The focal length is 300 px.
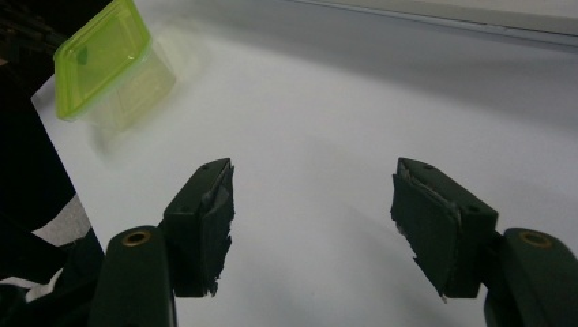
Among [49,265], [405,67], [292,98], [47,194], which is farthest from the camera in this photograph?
[47,194]

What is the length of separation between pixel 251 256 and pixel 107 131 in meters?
0.234

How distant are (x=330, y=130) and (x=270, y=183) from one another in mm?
51

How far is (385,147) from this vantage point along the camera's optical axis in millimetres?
167

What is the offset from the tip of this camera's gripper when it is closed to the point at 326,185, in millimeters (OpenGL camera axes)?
(13, -7, -60)

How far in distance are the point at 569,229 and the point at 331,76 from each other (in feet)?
0.491

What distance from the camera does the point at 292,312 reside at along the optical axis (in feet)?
0.492

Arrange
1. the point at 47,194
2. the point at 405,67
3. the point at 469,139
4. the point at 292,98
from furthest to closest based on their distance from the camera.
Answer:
the point at 47,194 → the point at 292,98 → the point at 405,67 → the point at 469,139

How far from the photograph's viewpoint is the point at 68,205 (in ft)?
4.846

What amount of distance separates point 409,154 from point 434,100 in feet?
0.118

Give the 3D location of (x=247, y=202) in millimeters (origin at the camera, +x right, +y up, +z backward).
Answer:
(-27, -25, -192)

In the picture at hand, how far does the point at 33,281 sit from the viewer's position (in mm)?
448

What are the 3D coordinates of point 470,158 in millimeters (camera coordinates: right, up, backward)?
(89, 2, -144)

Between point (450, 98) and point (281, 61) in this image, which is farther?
point (281, 61)

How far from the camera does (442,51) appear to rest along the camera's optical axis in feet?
0.582

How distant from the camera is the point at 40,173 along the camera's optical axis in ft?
3.684

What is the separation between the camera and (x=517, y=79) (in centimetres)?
15.1

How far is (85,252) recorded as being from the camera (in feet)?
1.284

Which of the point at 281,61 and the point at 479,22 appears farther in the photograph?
the point at 281,61

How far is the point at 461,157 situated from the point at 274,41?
17.8 cm

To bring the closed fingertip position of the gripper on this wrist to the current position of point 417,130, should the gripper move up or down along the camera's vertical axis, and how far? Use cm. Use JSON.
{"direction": "up", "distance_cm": 2.5}

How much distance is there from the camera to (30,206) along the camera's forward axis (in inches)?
45.79

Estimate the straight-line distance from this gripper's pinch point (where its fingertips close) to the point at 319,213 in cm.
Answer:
5.9

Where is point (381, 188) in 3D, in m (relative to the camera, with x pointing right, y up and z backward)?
(0.049, -0.014, -0.158)

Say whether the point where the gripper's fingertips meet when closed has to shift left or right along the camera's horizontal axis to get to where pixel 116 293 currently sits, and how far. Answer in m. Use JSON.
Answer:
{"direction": "left", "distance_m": 0.041}

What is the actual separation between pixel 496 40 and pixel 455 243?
152 mm
